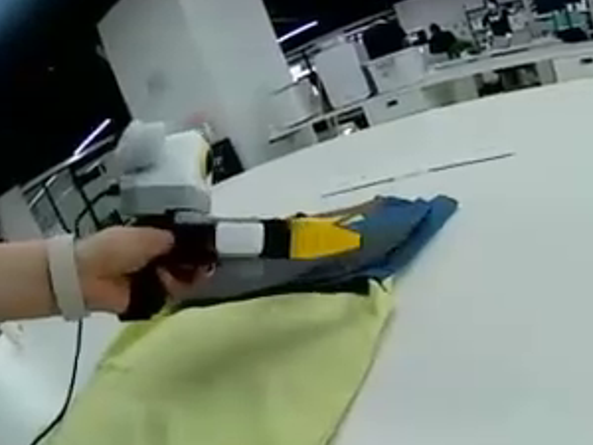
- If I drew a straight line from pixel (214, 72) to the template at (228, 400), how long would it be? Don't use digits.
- Two hundred seventy-eight centimetres.
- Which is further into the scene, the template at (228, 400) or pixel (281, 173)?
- Pixel (281, 173).
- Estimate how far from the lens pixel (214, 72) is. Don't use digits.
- Two hundred seventy-three centimetres.
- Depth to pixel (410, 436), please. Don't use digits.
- Seventeen centimetres.
